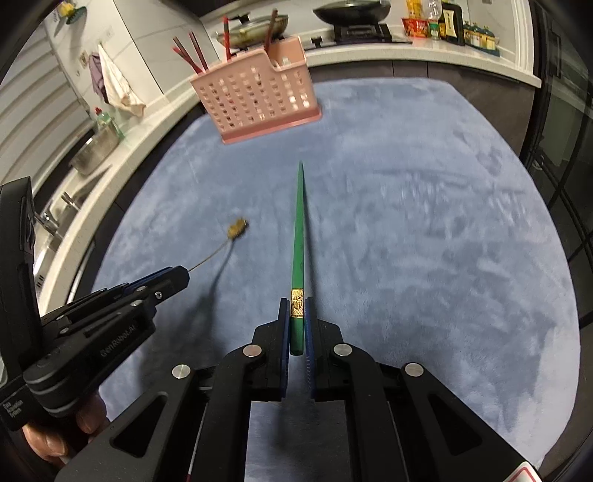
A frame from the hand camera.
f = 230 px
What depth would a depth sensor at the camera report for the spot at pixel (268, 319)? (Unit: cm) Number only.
18
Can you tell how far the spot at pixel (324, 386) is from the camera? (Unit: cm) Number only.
6
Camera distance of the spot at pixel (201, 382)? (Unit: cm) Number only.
6
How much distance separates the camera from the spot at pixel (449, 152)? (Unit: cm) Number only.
23
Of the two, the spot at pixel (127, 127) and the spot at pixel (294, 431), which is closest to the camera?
spot at pixel (294, 431)
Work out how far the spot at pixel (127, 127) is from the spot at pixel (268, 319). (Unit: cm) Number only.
112
